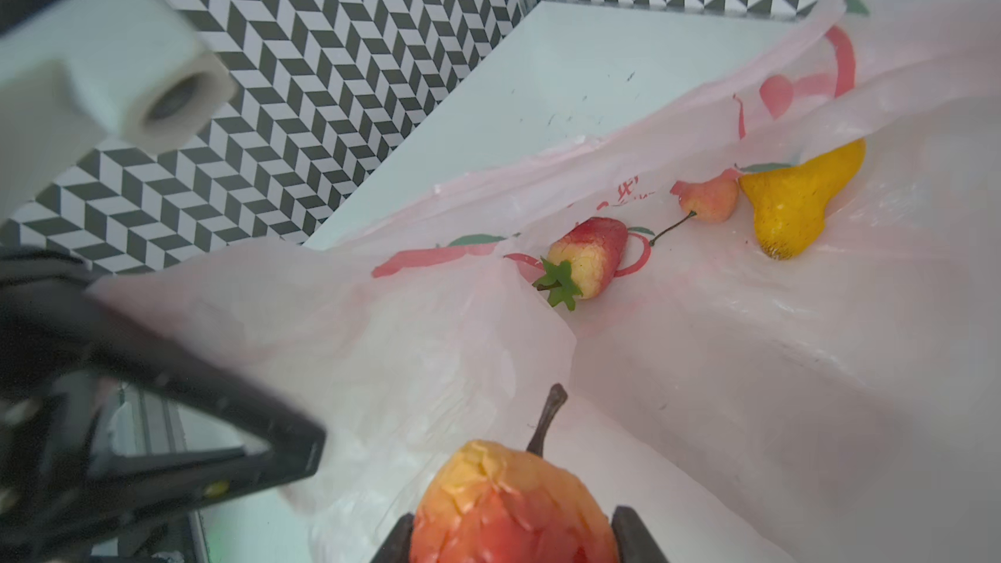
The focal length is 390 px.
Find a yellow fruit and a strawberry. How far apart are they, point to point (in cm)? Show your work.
Yellow fruit: at (789, 193), depth ≈ 24.7 cm
Strawberry: at (586, 255), depth ≈ 27.3 cm
Difference across the image ≈ 12.4 cm
Depth difference = 27.3 − 24.7 = 2.6 cm
Total distance = √(difference across the image² + depth difference²) = √(12.4² + 2.6²) = 12.7 cm
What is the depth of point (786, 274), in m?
0.257
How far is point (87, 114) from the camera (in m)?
0.093
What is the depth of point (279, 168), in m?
0.512
